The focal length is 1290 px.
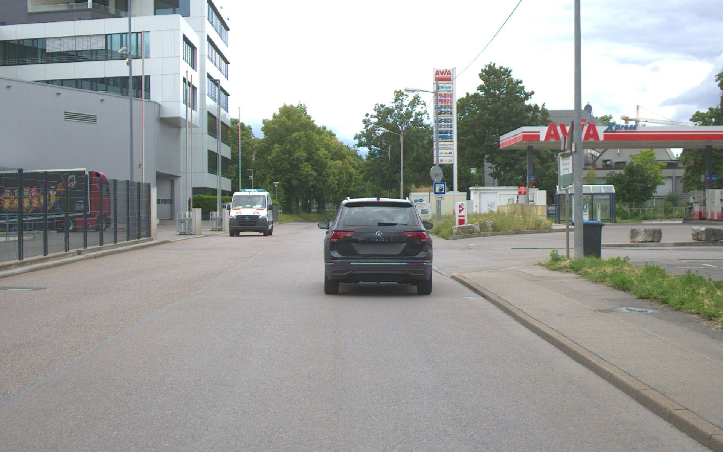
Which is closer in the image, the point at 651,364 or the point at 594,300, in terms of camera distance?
the point at 651,364

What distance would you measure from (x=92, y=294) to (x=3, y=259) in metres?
6.44

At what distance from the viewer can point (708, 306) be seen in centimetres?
1649

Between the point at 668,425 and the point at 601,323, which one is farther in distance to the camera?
the point at 601,323

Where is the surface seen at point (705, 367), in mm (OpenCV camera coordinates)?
(3128, 1310, 11653)

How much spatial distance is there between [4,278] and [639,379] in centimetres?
1693

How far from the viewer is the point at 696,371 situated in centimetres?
1136

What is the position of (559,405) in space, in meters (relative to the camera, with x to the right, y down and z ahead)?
(1.57, 1.43, 10.10)

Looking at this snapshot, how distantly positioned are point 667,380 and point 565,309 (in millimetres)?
7017

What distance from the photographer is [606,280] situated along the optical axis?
74.6 ft

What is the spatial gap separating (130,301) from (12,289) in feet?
13.0

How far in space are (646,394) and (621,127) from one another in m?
63.1

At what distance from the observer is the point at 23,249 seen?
94.1 ft

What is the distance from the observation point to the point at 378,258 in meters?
20.4

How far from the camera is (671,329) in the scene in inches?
586

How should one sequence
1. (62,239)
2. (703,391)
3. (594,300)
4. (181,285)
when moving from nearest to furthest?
(703,391) → (594,300) → (181,285) → (62,239)

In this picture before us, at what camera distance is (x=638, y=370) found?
11.6 m

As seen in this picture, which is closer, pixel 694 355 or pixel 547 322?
pixel 694 355

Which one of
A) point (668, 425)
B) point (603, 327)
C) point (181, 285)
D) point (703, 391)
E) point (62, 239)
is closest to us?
point (668, 425)

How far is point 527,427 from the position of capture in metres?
9.04

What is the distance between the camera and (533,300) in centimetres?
1943

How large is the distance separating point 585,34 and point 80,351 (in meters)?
16.6

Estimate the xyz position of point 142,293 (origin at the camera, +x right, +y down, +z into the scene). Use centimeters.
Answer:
(-372, 123, 2213)
